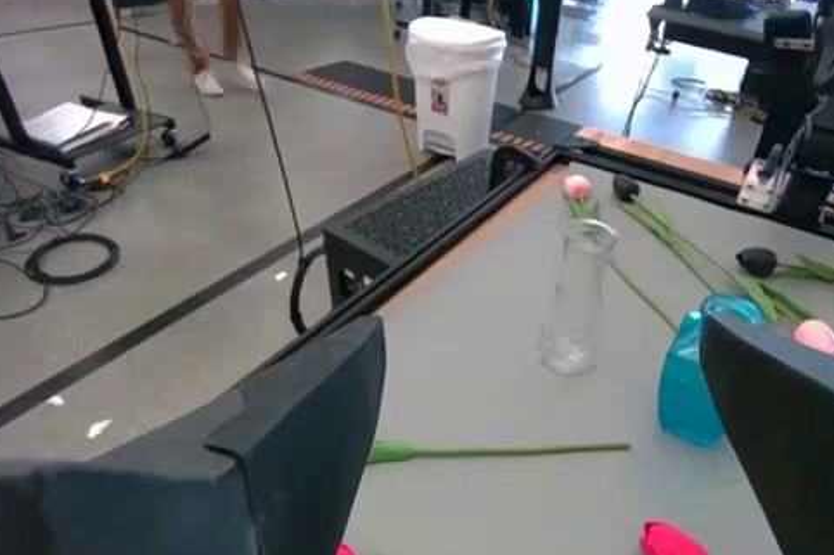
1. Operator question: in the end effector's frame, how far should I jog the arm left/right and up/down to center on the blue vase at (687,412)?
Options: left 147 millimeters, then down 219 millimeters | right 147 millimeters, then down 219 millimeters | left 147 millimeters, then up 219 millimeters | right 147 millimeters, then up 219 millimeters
right 147 millimeters, then down 219 millimeters
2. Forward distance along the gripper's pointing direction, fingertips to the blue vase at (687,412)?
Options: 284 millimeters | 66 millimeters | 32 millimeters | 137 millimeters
284 millimeters
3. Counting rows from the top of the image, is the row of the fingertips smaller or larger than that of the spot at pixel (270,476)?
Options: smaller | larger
smaller
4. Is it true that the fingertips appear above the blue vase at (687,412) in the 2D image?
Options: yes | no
yes
